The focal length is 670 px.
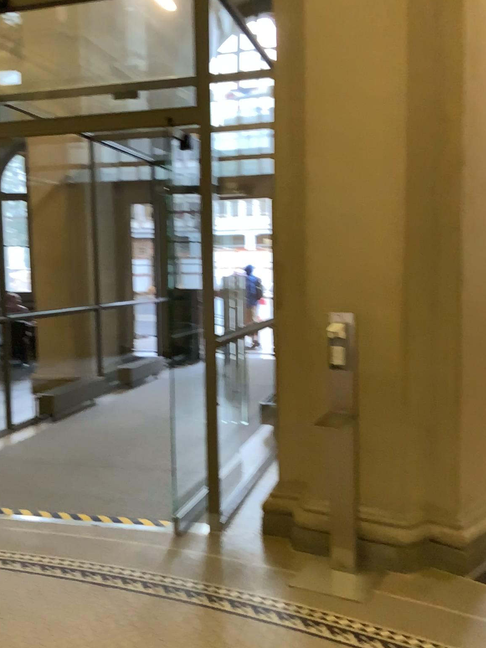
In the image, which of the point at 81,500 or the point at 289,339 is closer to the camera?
the point at 289,339

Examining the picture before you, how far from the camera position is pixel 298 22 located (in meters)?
3.62

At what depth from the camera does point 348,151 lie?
11.5 feet

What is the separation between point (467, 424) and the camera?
11.5ft

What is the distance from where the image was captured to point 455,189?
3.38 meters

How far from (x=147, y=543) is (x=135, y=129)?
2.45m

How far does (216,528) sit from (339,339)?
132cm

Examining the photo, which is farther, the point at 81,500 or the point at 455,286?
the point at 81,500

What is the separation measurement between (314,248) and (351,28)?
114cm

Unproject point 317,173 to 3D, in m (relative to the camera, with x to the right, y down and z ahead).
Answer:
(0.40, -0.81, 3.62)

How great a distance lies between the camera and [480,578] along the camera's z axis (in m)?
3.36

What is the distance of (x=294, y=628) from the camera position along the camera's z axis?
2.90 meters

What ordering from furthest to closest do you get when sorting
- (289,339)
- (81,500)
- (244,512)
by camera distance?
(81,500)
(244,512)
(289,339)

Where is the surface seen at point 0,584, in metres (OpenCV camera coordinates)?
(-1.23, 1.32, 3.36)

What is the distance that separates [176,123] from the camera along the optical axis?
158 inches

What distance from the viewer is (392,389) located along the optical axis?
11.6 ft

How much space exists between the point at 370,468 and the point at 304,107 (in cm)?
198

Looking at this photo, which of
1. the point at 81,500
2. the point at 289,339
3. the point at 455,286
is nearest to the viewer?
the point at 455,286

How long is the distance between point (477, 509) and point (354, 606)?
37.2 inches

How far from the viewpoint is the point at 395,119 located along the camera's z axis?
11.2 feet

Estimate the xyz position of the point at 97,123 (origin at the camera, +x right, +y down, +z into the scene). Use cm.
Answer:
(-87, -120, 402)

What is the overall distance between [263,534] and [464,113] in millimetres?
2547
